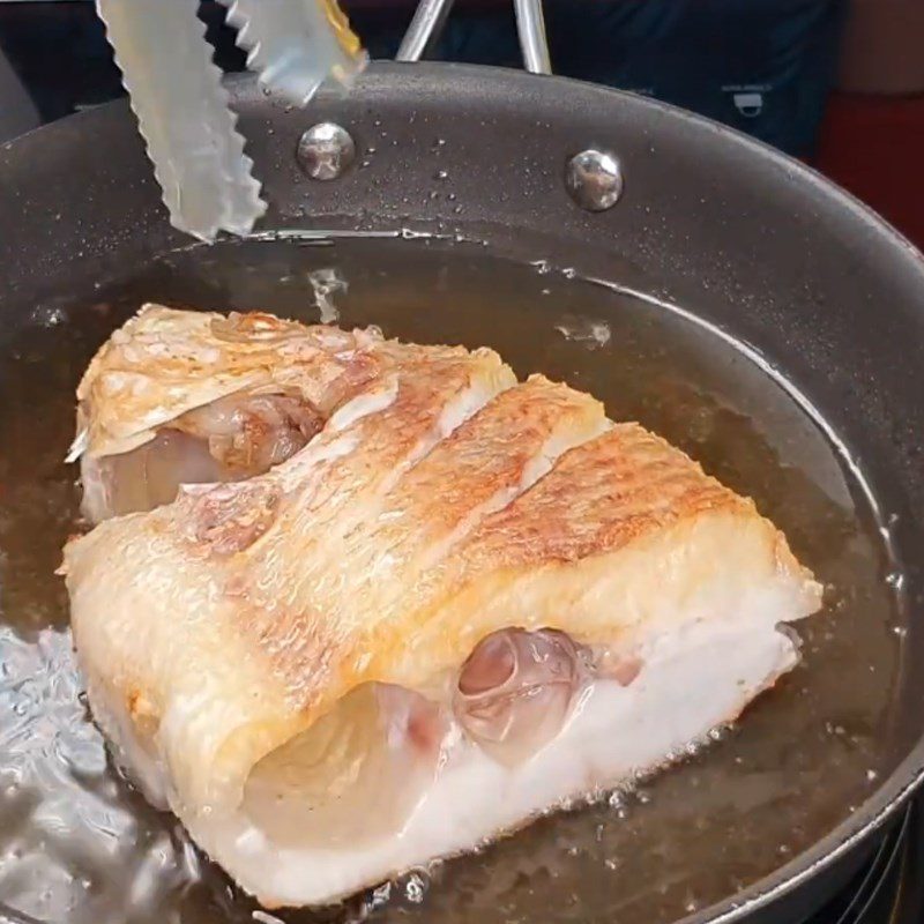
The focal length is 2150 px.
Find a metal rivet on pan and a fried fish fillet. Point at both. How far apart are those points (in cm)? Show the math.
Metal rivet on pan: at (594, 179), depth ≈ 50.7 cm
Fried fish fillet: at (397, 596), depth ≈ 37.3 cm
Gap in the image plane ≈ 9.9 cm
Depth gap = 50.7 − 37.3 = 13.4 cm
Total distance = √(gap in the image plane² + depth gap²) = √(9.9² + 13.4²) = 16.7 cm
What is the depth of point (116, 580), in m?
0.387
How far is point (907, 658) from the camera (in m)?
0.417
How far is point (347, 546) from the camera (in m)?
0.381
